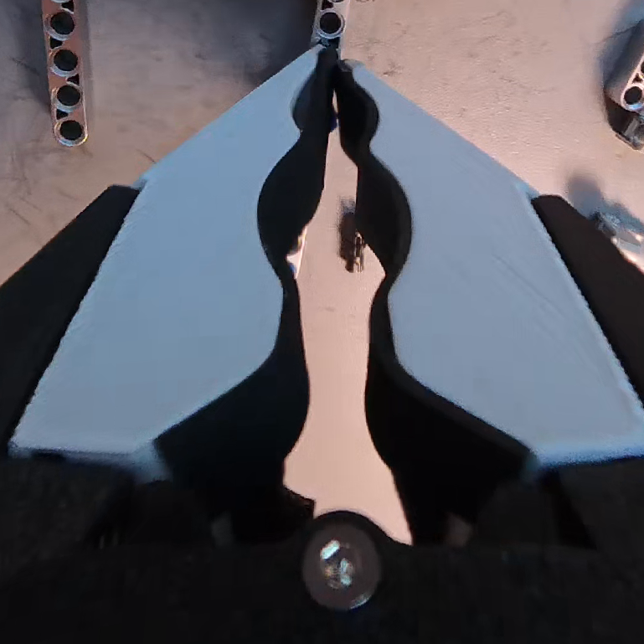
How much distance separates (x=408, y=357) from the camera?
0.251 ft

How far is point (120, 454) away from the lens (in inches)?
2.76

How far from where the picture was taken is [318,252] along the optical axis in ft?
0.595

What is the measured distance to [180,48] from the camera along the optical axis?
14.4 centimetres

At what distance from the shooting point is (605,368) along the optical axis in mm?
75

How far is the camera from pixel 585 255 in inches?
3.41

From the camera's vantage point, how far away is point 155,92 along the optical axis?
0.150 metres

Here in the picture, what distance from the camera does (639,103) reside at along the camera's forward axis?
0.511ft

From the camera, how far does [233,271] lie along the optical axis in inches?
3.35
